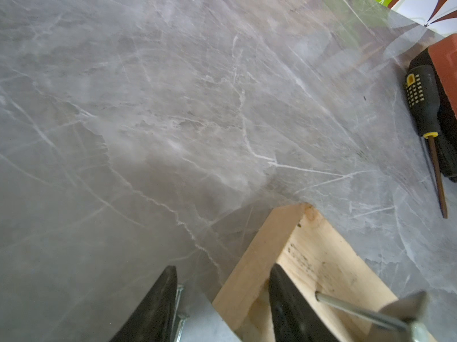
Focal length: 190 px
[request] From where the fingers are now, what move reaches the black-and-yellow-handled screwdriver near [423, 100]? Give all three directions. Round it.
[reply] right by 27 cm, up by 5 cm, forward by 20 cm
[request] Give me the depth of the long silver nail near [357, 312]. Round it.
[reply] 9 cm
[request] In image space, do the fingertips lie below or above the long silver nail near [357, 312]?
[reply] above
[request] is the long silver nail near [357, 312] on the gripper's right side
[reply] yep
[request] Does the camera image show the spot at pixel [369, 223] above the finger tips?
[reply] yep
